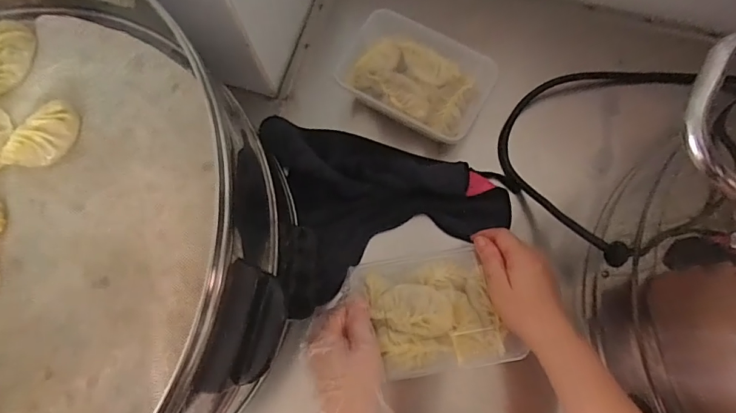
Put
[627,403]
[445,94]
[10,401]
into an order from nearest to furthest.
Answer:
[627,403] < [10,401] < [445,94]

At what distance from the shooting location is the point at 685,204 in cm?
34.6

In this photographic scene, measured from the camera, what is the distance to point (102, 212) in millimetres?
400

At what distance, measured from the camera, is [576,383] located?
1.153ft

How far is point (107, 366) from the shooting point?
369mm

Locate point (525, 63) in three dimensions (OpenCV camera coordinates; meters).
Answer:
(0.221, -0.200, 0.608)

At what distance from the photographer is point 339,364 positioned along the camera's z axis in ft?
1.225

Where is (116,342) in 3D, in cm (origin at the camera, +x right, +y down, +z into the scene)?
(-21.7, 11.7, 37.4)

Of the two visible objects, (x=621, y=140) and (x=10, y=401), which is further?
(x=621, y=140)

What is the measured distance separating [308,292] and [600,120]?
40.9 centimetres

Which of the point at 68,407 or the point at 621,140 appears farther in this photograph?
the point at 621,140

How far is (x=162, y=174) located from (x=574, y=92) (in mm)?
474

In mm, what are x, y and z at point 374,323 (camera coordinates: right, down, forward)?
(7, 117, 431)

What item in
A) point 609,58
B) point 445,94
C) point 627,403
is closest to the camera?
point 627,403

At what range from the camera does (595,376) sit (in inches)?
13.71

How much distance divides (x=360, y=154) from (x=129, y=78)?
0.252 meters

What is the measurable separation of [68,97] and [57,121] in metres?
0.037

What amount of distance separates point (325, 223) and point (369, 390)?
0.197 m

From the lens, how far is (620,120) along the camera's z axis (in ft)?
1.769

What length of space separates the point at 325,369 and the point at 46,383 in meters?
0.236

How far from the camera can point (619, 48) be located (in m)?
0.565

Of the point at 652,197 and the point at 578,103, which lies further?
the point at 578,103

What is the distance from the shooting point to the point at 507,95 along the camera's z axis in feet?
1.974
